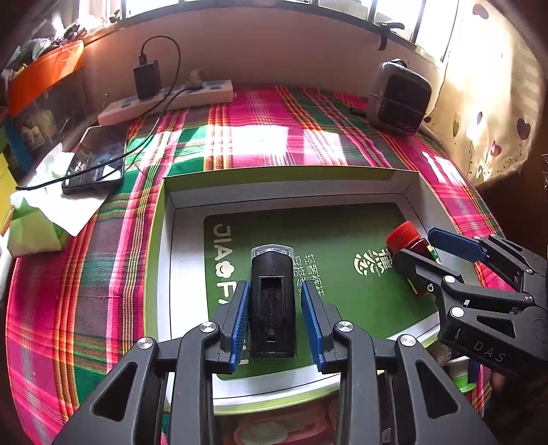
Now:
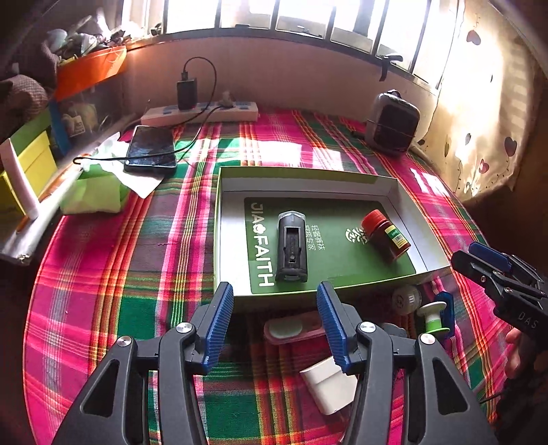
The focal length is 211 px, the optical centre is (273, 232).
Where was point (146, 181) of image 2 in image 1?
[84, 206]
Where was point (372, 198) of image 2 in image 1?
[385, 199]
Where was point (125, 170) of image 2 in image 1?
[64, 194]
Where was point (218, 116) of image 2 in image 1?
[183, 101]
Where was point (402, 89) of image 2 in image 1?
[405, 59]
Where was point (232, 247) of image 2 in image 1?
[186, 304]
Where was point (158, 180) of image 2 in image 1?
[100, 200]
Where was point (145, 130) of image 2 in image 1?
[97, 132]
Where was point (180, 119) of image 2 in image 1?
[140, 111]
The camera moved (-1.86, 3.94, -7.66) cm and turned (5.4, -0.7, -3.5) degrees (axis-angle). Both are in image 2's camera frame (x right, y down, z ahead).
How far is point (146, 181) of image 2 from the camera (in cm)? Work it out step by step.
Match in image 1: (84, 206)
Lens distortion: too large to triangulate
Depth by eye ≈ 21.8 cm
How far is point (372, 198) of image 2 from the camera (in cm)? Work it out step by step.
Match in image 1: (385, 199)
Lens distortion: too large to triangulate
Depth by eye ≈ 27.4 cm
